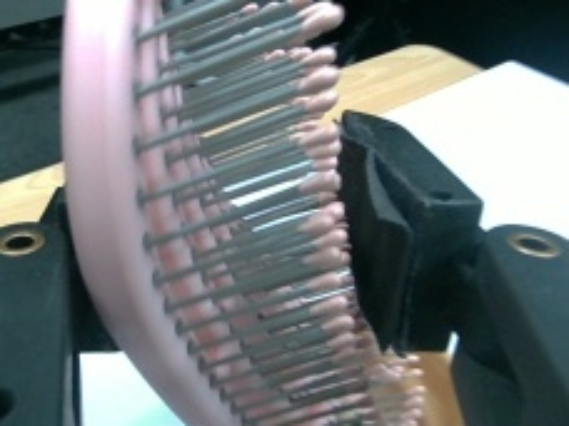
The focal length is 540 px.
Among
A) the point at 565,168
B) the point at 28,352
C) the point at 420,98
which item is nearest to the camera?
the point at 28,352

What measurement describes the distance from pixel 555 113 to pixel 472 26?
0.85 m

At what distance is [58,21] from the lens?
185.6cm

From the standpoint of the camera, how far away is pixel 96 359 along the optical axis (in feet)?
0.83

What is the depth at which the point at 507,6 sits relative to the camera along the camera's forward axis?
1.14 meters

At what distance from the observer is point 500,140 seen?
0.43 m

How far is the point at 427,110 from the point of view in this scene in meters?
0.46

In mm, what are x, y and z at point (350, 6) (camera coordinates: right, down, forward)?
(166, -532, 1394)

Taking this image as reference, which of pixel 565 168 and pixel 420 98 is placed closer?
pixel 565 168

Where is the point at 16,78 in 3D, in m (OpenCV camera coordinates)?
(-0.881, -0.442, 1.654)

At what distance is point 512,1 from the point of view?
44.29 inches

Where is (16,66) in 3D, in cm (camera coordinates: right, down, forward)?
(-91.6, -50.2, 171.7)

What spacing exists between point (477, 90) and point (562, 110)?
0.07 meters

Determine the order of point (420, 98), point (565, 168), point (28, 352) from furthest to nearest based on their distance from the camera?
1. point (420, 98)
2. point (565, 168)
3. point (28, 352)

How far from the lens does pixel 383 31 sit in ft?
4.62

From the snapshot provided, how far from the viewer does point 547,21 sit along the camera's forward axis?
3.512 ft

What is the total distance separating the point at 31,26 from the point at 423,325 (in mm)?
2084

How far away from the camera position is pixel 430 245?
8.5 cm

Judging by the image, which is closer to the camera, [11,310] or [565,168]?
[11,310]

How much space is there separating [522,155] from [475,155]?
0.04 meters

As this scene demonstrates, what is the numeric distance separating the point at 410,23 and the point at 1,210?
1.27 m
